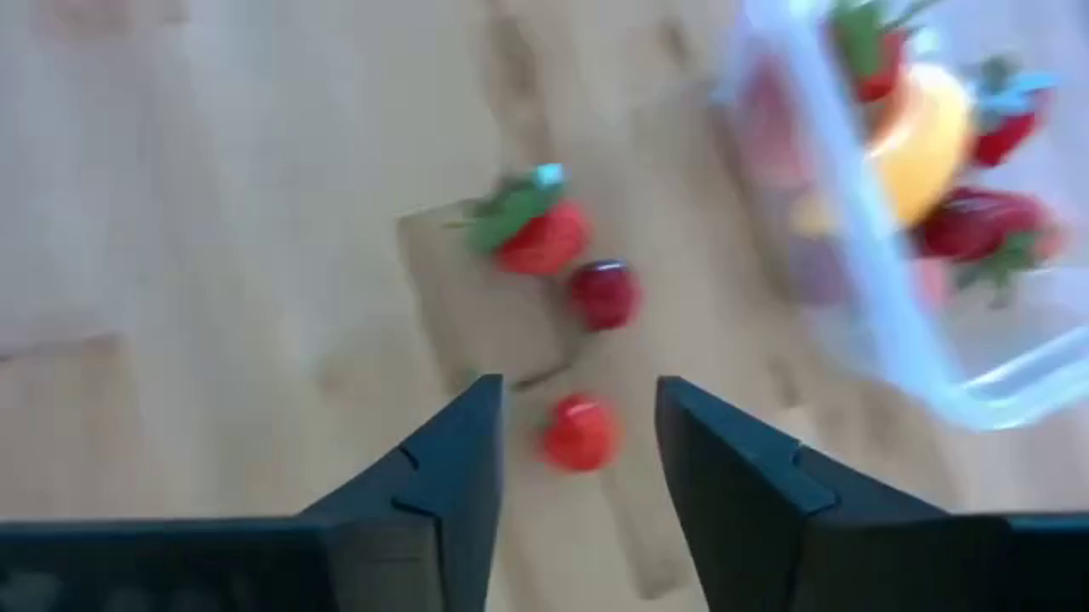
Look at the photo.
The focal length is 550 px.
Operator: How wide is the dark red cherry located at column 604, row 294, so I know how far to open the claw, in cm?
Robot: 2.3
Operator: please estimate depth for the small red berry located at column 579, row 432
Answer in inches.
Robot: 7.4
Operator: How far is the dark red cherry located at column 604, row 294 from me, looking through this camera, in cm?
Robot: 18.7
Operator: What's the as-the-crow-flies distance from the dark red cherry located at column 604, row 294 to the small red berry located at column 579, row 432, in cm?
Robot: 4.7
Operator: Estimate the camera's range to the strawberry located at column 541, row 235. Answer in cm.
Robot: 17.4
